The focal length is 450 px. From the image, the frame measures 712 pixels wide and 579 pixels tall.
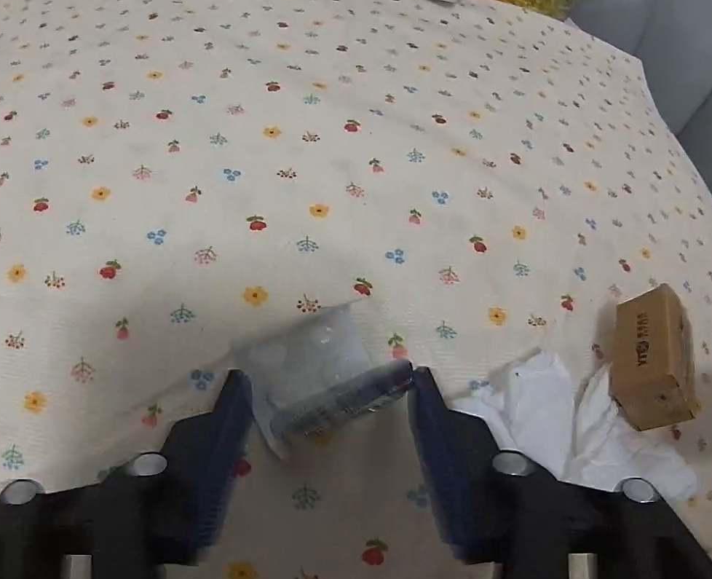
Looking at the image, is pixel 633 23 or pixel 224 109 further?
pixel 633 23

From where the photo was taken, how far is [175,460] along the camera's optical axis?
7.9 cm

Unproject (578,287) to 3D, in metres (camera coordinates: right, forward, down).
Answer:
(0.098, 0.180, 0.000)

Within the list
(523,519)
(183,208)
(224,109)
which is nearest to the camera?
(523,519)

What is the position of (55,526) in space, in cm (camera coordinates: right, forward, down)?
(-5.3, 5.9, 4.4)

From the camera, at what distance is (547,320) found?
16.6 cm

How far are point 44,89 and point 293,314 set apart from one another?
0.189 meters

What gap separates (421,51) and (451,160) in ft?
0.382

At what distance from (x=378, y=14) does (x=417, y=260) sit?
0.228 meters

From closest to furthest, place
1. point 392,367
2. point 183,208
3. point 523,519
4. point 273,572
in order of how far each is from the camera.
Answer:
point 523,519 < point 273,572 < point 392,367 < point 183,208

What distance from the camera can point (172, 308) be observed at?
0.136 meters

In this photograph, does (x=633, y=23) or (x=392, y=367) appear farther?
(x=633, y=23)

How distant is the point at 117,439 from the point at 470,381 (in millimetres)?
112

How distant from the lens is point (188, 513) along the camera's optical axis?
67 millimetres

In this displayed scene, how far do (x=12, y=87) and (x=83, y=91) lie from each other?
5.2cm

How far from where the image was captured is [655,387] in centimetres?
12.8

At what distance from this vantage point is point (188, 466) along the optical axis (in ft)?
0.254

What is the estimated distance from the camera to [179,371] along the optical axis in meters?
0.125

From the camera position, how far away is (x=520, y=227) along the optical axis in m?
0.192

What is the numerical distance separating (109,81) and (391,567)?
9.70 inches

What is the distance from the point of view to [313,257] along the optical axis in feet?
0.518

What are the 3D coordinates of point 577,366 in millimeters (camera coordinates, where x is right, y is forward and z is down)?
(87, 158, 31)
